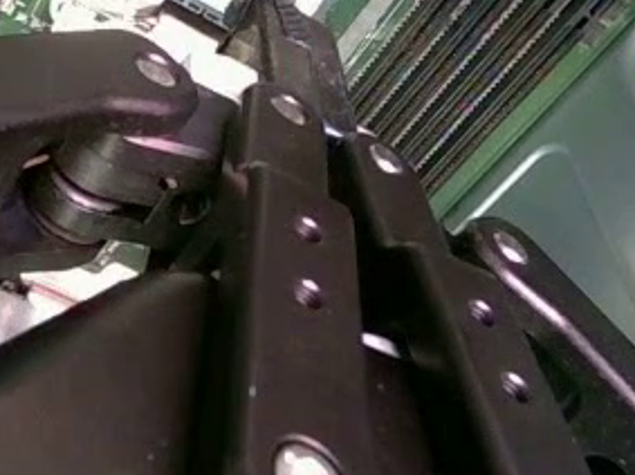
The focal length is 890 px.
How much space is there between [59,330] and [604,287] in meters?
0.150

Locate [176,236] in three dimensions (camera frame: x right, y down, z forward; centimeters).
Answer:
(-1.9, 0.0, 12.0)

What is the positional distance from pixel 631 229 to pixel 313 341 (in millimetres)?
139

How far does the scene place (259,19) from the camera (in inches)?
6.27

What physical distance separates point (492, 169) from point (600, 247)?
0.048 meters

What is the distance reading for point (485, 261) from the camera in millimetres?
124

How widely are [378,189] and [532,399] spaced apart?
4.0 cm

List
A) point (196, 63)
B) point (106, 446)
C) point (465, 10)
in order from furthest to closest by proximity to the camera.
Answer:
point (465, 10), point (196, 63), point (106, 446)

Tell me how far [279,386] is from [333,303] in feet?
0.053

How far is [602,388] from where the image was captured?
0.114 m

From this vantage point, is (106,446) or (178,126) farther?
(178,126)

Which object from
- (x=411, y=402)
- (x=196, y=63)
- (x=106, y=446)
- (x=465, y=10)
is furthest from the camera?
(x=465, y=10)

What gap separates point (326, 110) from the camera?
137 mm

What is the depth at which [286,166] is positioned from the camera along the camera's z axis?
0.359 ft

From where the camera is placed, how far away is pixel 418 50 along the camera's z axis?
0.732ft

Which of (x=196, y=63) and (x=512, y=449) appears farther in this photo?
(x=196, y=63)

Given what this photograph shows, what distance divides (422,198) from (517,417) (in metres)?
0.046

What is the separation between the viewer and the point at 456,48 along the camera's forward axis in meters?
0.222

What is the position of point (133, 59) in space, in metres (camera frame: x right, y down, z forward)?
(-0.024, -0.023, 0.113)

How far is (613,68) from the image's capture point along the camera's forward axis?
8.86 inches

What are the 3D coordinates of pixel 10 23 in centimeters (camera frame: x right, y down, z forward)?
(-7.8, -5.4, 21.4)

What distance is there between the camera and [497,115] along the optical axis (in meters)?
0.236
